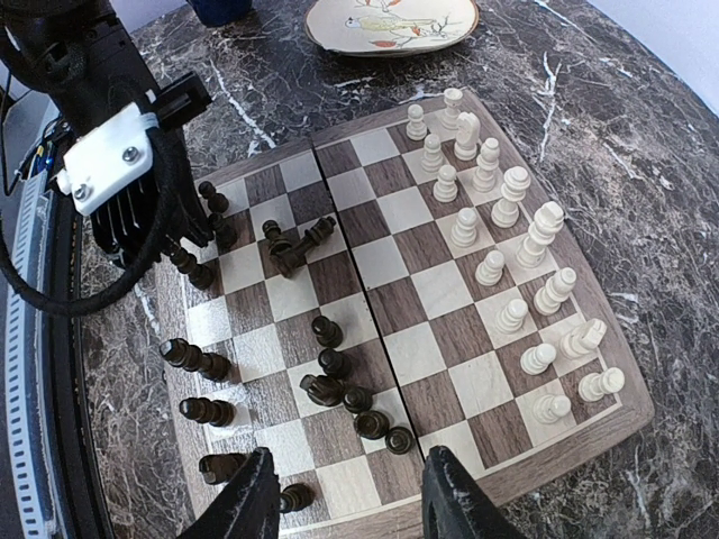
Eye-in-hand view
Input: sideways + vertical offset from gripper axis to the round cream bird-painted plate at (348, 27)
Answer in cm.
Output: left: 0.2; up: 17.4
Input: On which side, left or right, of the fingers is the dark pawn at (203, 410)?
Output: left
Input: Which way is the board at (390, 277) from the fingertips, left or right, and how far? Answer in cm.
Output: right: 2.4
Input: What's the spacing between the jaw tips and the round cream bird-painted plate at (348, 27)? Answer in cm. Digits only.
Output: 44.1
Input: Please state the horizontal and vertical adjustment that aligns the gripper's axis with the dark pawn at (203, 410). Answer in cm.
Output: left: 7.8; down: 6.0
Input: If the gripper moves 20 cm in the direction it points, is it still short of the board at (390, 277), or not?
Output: No.
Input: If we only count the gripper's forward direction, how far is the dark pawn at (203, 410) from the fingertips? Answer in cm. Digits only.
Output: 7.3
